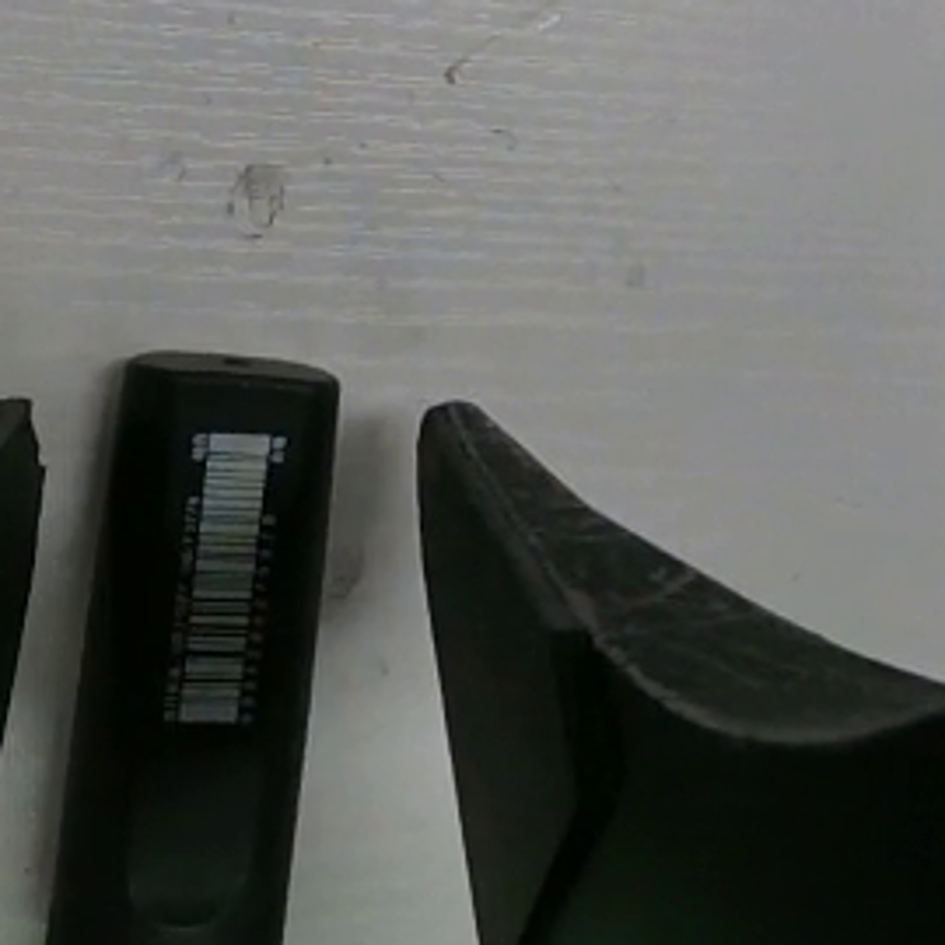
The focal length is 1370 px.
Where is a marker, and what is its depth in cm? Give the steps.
Position in the image: (166, 936)
Edge pixels: (78, 717), (301, 740)
Size in the image = √((301 - 78)² + (740 - 717)²) = 224 px
True size ≈ 2.4 cm
Distance from the camera = focal length · true size / size in the image = 1370 · 2.4 / 224 = 14.7 cm
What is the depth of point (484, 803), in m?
0.105
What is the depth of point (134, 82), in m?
0.147
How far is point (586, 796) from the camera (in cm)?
7.2
